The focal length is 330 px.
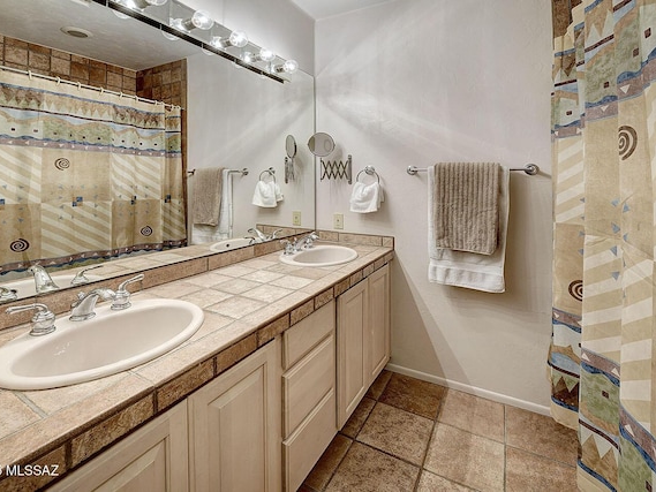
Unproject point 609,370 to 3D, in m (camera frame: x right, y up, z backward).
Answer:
(0.57, -0.25, -0.67)

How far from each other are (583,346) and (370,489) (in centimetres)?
108

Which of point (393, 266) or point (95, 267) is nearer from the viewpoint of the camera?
point (95, 267)

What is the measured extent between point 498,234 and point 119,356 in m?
1.73

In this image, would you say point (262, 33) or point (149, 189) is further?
point (262, 33)

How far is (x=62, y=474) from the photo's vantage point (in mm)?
534

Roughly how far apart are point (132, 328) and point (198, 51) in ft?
4.08

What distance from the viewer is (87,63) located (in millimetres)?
1086

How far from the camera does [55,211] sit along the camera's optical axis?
3.46ft

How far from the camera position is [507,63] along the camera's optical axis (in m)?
1.70

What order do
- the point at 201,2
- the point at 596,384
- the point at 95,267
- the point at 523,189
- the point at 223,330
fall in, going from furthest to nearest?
the point at 523,189 > the point at 201,2 > the point at 95,267 > the point at 223,330 > the point at 596,384

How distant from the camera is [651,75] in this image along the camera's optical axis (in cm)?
46

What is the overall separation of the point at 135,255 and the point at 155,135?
490 millimetres

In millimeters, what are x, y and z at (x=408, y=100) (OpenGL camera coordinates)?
(480, 864, -1959)

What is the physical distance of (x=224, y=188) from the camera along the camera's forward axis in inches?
65.9

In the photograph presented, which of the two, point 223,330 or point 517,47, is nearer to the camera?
point 223,330

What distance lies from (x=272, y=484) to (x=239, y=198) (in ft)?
4.25

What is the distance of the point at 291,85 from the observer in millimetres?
2104

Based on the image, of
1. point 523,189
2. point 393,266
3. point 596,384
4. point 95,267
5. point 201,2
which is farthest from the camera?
point 393,266

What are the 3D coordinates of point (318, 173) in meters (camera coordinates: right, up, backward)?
(-0.06, 0.51, -2.29)

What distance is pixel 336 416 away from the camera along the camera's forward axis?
1.47 metres

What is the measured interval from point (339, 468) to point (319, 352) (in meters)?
0.59

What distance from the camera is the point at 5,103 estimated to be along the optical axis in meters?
0.93
